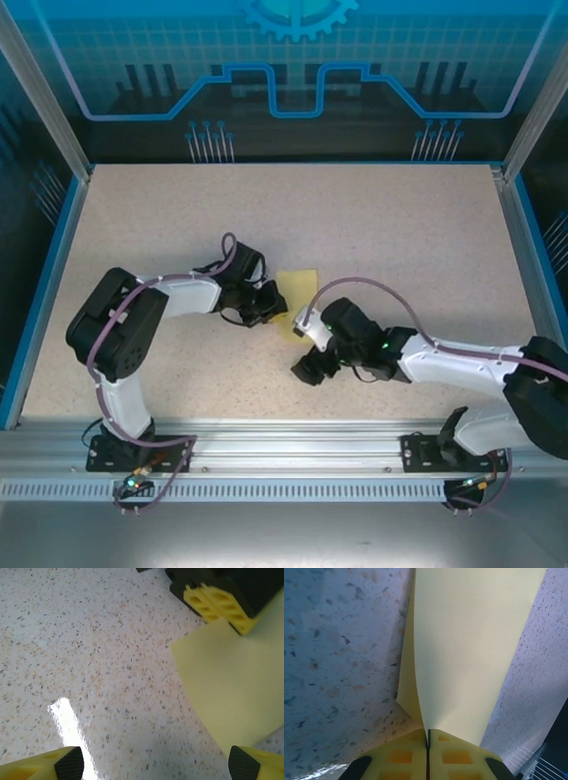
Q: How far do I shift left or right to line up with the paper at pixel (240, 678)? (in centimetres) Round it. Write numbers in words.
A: Right by seven centimetres
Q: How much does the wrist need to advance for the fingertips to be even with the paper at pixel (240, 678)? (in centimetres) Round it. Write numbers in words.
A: Seven centimetres
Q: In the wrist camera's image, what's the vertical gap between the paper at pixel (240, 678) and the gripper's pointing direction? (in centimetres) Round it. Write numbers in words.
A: Up by one centimetre
